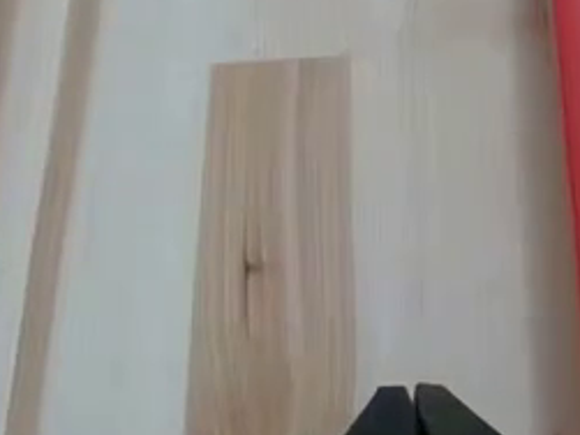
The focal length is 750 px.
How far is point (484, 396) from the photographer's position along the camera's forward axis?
0.156m

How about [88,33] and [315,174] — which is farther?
[88,33]

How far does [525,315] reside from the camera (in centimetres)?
16.1

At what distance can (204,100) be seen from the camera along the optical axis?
197mm

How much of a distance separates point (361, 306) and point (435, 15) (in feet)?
0.263

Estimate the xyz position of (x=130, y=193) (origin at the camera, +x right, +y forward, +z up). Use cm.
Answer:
(-3.9, 19.1, 0.6)

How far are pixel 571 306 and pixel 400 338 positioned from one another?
38 mm

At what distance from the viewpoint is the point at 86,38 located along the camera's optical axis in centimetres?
21.3

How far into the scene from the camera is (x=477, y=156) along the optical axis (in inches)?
7.00

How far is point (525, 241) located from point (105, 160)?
0.346ft

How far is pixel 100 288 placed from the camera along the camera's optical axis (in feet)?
0.597

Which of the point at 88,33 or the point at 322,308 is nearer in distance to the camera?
the point at 322,308

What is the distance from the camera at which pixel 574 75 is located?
0.524 ft

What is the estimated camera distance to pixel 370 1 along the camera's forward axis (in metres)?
0.203

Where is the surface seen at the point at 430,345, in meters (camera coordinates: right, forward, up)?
(0.031, 0.162, -0.028)

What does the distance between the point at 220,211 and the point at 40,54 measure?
0.073 metres

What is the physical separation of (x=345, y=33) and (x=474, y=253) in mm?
69

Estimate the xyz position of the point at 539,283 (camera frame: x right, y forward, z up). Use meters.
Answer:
(0.055, 0.163, -0.015)

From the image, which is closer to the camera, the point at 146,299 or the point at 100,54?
the point at 146,299

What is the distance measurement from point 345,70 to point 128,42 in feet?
0.197

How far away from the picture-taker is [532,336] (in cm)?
15.9
